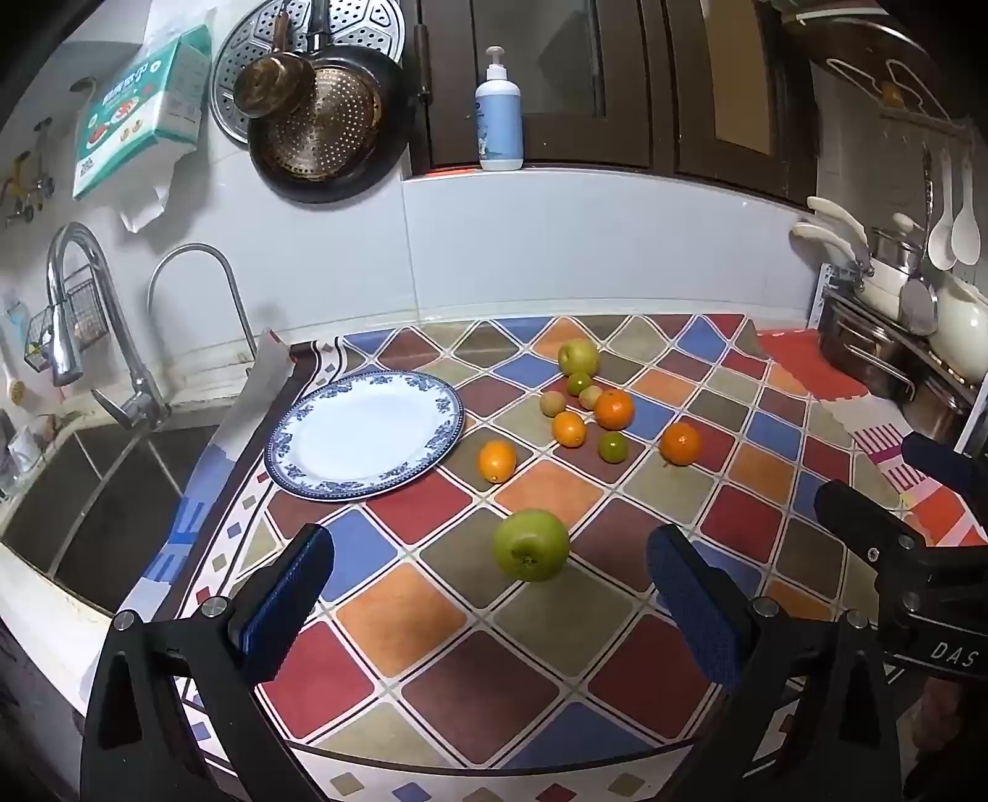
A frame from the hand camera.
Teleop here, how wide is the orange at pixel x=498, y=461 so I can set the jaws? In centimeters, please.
3.4

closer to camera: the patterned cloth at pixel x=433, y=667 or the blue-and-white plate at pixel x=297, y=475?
patterned cloth

